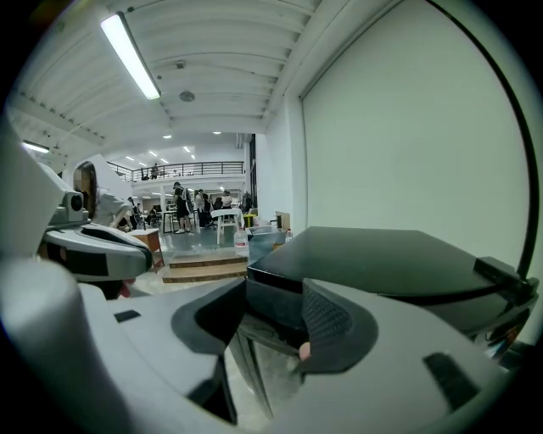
Euclidean the fridge near [383, 263]–the spot at [245, 113] ... 2.95m.
the spot at [245, 113] depth from viewpoint ... 2.08m.
closer one (the fridge near [383, 263], the spot at [264, 197]) ... The fridge near [383, 263].
viewer distance to the spot at [328, 151] ... 1.12m.
depth reading for the spot at [322, 109] ... 1.07m.
sensor-to-spot at [209, 116] distance ... 2.03m.
the spot at [281, 135] distance from viewpoint ... 1.66m.
